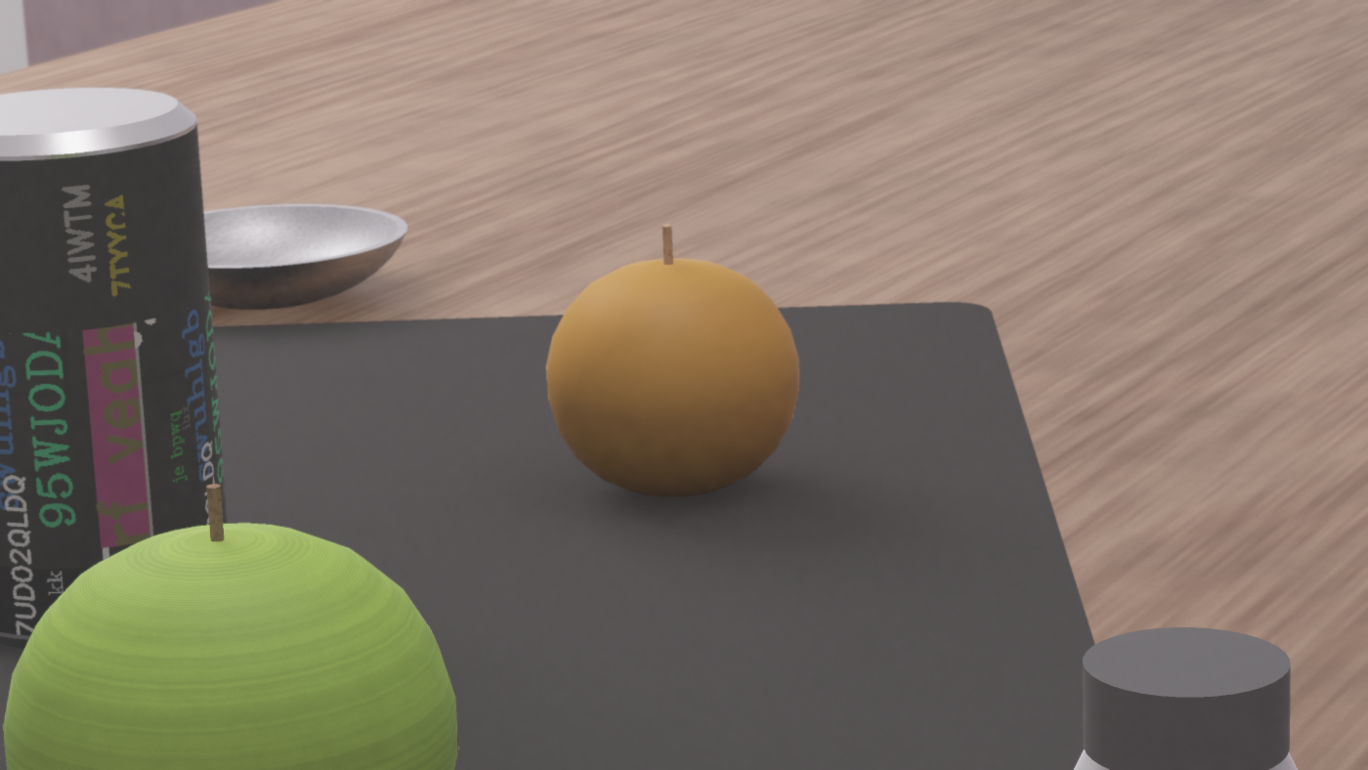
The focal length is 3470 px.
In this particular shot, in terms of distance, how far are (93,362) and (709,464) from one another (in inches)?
6.82

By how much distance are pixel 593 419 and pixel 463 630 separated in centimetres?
9.2

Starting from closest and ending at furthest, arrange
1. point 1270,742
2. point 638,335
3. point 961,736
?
point 1270,742 < point 961,736 < point 638,335

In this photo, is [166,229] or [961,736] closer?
[961,736]

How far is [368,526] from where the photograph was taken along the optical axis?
0.893 m

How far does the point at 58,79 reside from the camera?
1563 millimetres

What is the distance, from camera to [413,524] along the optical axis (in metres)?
0.893

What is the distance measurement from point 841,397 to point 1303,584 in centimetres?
20.7

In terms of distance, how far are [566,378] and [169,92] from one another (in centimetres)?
67.4

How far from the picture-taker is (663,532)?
2.882 ft

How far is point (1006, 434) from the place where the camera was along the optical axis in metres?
0.952

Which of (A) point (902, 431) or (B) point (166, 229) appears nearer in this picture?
(B) point (166, 229)

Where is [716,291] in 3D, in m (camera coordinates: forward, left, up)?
(0.886, -0.008, 0.024)

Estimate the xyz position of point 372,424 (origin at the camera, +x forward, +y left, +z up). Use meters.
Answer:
(0.986, 0.088, -0.011)

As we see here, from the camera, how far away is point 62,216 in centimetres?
77.7

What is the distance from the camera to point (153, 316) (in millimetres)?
792

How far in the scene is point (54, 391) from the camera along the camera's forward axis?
78.7 cm
